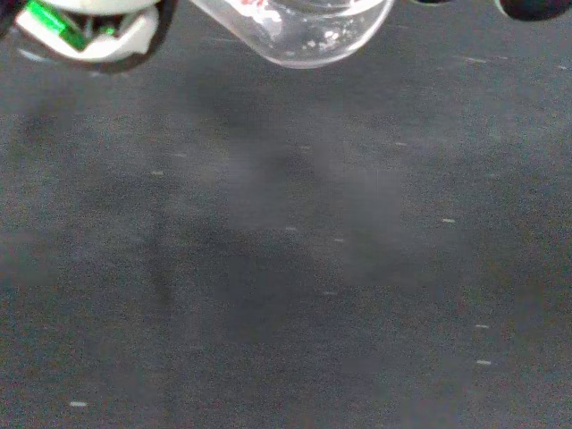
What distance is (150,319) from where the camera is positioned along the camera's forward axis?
129mm

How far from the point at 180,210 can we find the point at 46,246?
3.4cm

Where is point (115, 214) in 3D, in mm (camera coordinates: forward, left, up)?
(144, 45, 0)

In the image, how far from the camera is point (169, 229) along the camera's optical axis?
14.3 centimetres

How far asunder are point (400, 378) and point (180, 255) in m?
0.06

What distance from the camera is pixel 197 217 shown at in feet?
0.48

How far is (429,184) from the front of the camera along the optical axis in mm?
159

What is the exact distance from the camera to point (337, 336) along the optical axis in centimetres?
13.1

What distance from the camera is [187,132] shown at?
162 mm

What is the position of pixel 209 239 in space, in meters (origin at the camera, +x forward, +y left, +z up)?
(0.142, 0.021, -0.006)

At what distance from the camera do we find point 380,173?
0.16m

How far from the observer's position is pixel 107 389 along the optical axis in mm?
120

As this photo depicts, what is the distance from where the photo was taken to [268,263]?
0.458ft

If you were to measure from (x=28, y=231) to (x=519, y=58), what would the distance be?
0.553 ft

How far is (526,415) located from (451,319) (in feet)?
0.09

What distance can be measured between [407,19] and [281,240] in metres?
0.11

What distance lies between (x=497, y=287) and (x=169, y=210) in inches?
3.47

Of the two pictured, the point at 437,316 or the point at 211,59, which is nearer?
the point at 437,316

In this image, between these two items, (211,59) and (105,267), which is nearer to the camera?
(105,267)

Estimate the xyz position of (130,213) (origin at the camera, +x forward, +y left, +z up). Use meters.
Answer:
(0.145, 0.042, 0.001)

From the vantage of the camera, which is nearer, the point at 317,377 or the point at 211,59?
the point at 317,377
